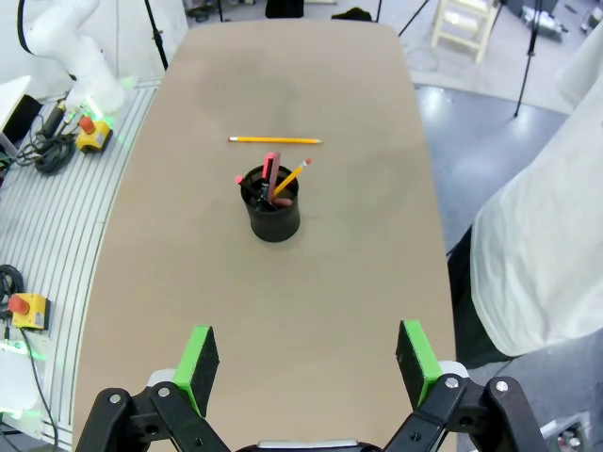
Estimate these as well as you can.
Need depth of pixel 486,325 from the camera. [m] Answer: approximately 0.583m
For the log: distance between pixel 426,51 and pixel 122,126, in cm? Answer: approximately 234.5cm
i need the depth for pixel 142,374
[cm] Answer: approximately 45.7cm
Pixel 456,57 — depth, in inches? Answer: approximately 88.8in
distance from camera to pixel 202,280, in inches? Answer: approximately 20.6in
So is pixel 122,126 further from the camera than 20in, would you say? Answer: yes
